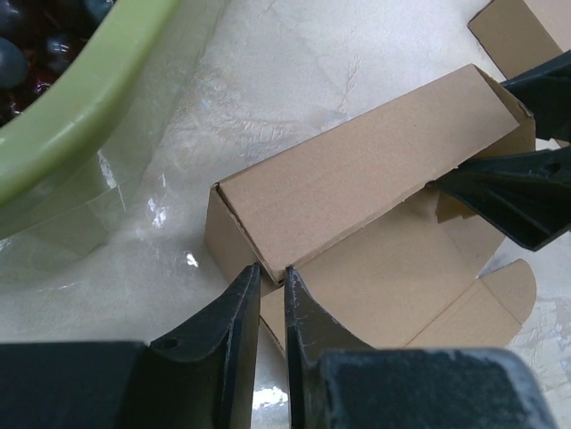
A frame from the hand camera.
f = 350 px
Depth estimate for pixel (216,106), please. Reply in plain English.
Seen from the camera, pixel (216,106) lies at a depth of 0.250 m.
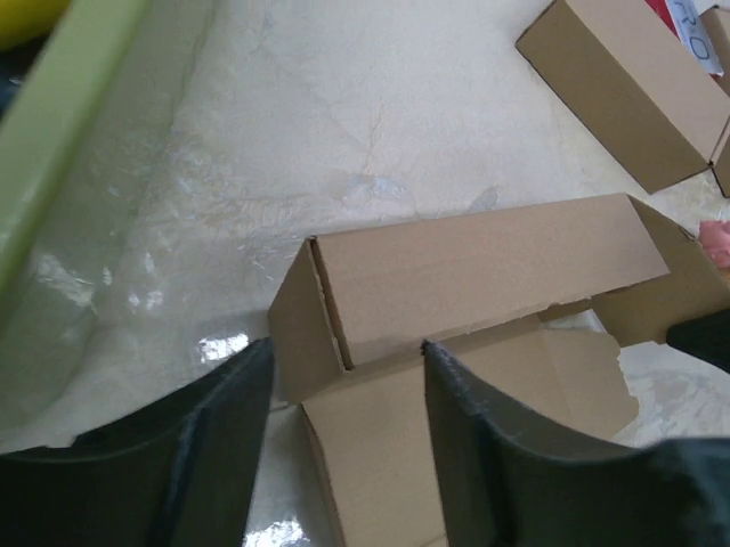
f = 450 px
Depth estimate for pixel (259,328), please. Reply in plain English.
Seen from the camera, pixel (259,328) lies at a depth of 0.233 m.
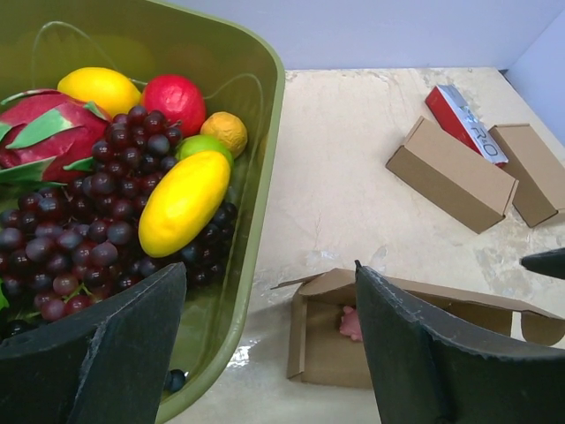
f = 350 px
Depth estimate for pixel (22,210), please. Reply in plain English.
Seen from the camera, pixel (22,210) lies at a depth of 0.297 m.
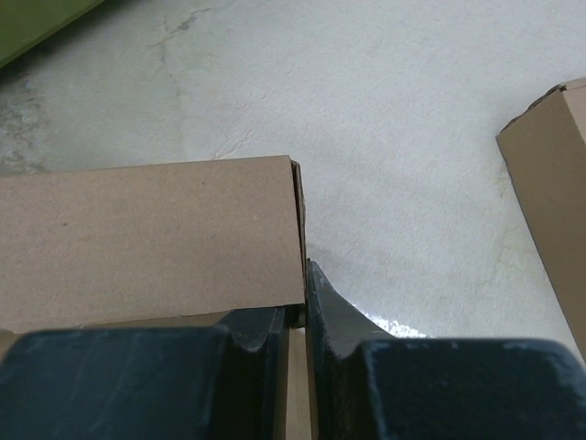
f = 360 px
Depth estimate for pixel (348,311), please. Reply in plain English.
Seen from the camera, pixel (348,311) lies at a depth of 0.092 m.
